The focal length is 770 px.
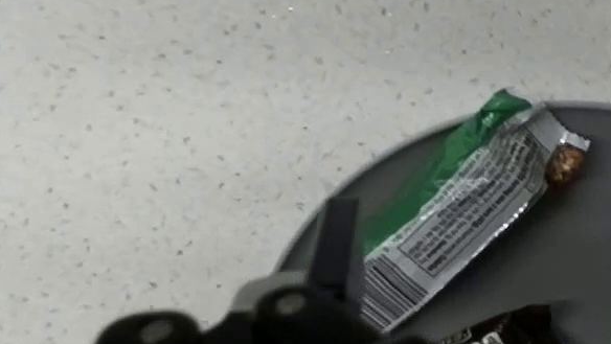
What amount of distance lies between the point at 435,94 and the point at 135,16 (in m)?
0.122

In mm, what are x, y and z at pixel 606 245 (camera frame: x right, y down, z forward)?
(125, 31, 305)

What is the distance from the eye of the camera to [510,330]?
0.310 metres

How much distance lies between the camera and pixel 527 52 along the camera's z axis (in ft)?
0.954

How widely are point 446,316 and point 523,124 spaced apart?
93 millimetres

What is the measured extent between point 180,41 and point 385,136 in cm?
8.9

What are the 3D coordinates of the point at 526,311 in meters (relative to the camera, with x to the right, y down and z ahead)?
(0.092, 0.058, 0.312)

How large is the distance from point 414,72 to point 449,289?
9.3 cm

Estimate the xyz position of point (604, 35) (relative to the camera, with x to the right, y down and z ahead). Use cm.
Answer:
(11.6, -5.3, 28.4)

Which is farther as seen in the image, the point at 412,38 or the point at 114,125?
the point at 114,125

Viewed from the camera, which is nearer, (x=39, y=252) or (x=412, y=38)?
(x=412, y=38)

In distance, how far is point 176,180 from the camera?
1.081 ft

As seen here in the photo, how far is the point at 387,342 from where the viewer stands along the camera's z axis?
10.0 centimetres

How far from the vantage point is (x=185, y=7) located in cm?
30.8

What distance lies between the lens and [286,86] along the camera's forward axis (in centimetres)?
31.0

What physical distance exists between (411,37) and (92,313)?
18.4cm

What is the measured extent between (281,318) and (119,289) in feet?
0.811

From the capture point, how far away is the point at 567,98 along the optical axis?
295 millimetres

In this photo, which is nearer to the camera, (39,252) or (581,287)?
(581,287)

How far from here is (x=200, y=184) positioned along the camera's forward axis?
32.8 cm

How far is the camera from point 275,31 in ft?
1.001
